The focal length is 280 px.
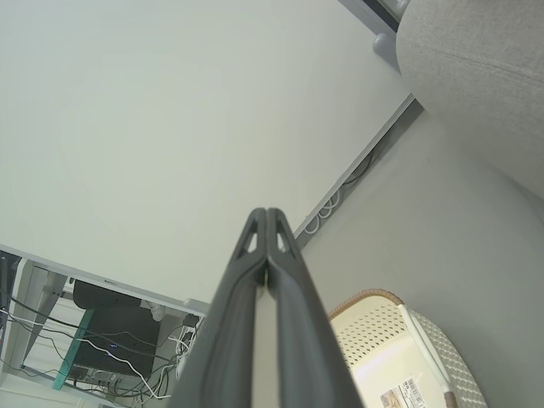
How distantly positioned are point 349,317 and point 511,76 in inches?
16.46

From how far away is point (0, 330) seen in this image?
1141 millimetres

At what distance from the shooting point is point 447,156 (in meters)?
0.612

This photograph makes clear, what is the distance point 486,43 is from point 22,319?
153.0cm

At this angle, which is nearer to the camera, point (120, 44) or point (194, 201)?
point (120, 44)

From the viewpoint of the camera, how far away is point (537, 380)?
34.5 centimetres

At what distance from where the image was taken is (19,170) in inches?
25.01

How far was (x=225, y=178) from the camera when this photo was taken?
0.724 meters

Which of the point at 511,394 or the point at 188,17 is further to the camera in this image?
the point at 188,17

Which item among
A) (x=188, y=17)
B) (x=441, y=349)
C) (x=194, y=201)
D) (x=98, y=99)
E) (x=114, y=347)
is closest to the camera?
(x=441, y=349)

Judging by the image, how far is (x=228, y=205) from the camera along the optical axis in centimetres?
77.3

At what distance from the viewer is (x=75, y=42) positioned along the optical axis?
518mm

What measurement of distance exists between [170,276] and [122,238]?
19.8 centimetres

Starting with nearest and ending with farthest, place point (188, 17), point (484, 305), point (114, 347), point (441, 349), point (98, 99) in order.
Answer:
point (441, 349), point (484, 305), point (188, 17), point (98, 99), point (114, 347)

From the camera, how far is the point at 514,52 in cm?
19.6

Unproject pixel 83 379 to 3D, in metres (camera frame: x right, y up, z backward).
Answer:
(-1.125, -1.051, -1.577)

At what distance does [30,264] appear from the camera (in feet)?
2.703

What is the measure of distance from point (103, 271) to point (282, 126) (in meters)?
0.696

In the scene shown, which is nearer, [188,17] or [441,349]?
[441,349]

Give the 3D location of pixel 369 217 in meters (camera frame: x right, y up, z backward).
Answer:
(0.256, -0.036, -0.735)

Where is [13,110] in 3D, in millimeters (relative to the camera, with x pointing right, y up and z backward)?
(-560, 202, -565)

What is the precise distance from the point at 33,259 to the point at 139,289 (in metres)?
0.312

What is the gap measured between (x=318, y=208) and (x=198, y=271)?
17.15 inches
